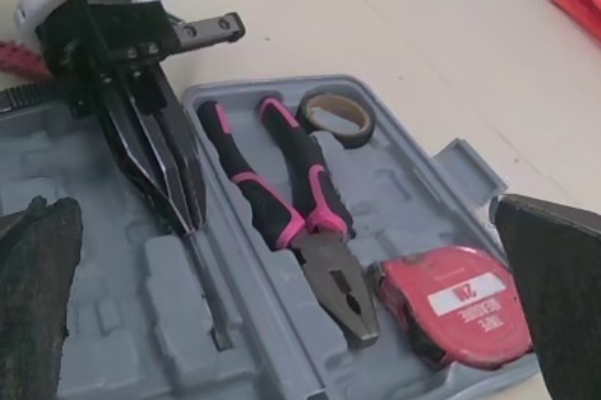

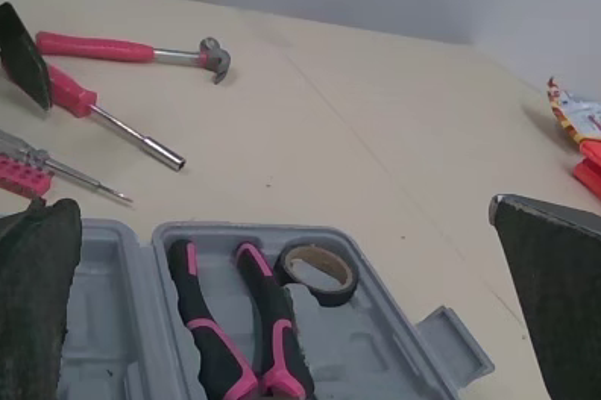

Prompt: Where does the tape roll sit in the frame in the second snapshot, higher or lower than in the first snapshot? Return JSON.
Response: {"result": "lower"}

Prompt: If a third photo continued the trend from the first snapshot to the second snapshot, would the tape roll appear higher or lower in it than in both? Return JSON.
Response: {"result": "lower"}

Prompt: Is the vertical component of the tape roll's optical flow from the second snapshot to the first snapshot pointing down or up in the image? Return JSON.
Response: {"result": "up"}

